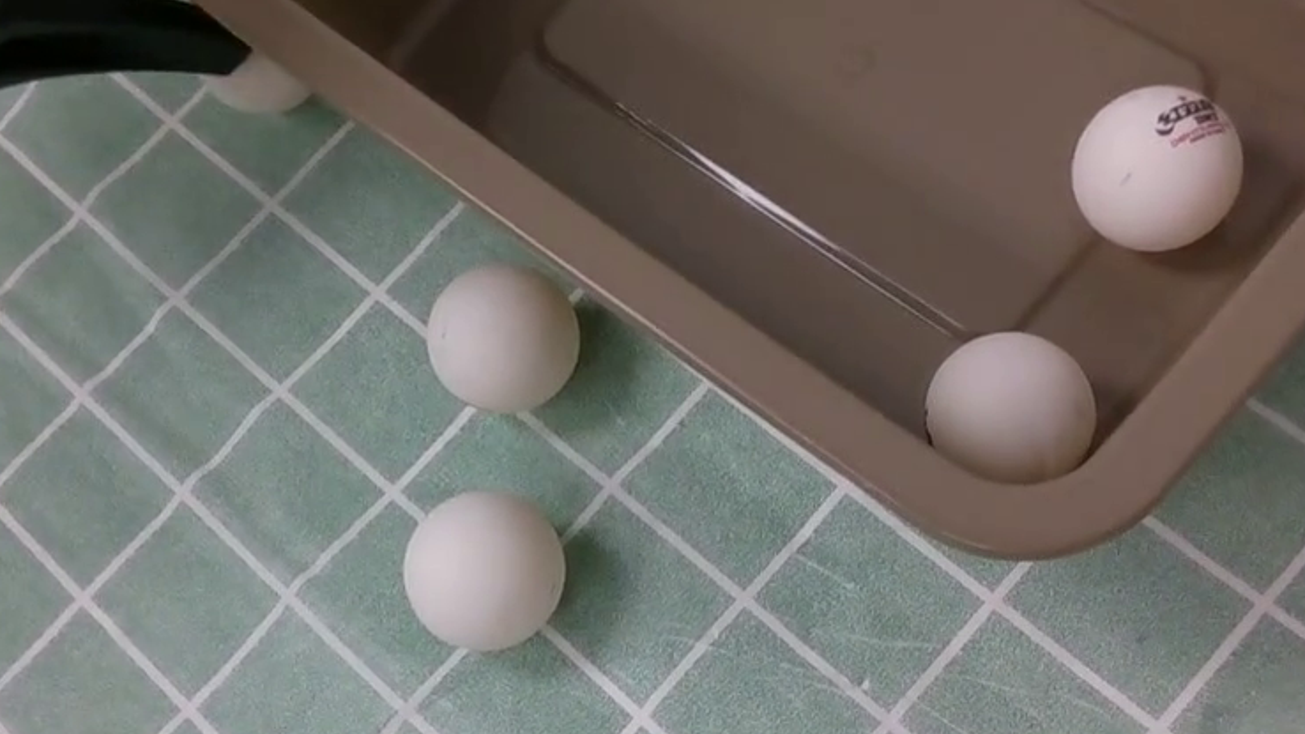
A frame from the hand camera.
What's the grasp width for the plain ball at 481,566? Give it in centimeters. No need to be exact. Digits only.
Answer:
4
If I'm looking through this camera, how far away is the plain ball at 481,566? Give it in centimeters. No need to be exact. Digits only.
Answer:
39
